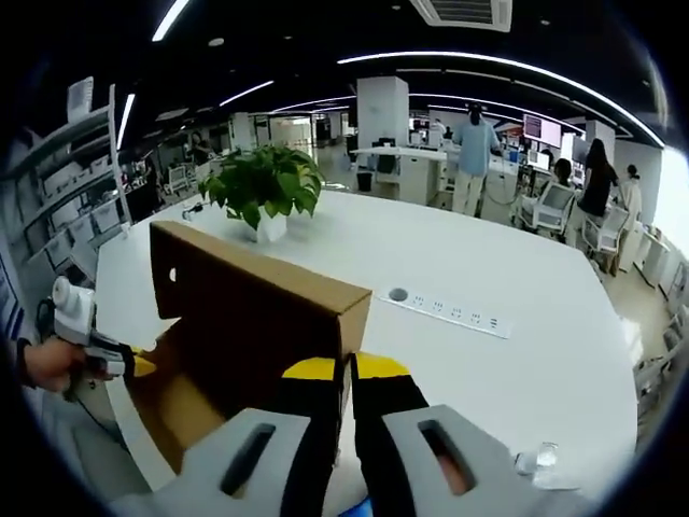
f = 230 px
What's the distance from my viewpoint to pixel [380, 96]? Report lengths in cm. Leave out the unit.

411.7

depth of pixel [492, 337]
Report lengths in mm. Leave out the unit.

337

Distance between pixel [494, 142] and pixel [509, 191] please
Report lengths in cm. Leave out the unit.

62.3

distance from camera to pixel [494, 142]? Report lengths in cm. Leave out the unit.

182.0

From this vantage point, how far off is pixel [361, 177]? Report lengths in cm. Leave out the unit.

375.8

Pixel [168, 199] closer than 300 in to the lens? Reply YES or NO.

YES.

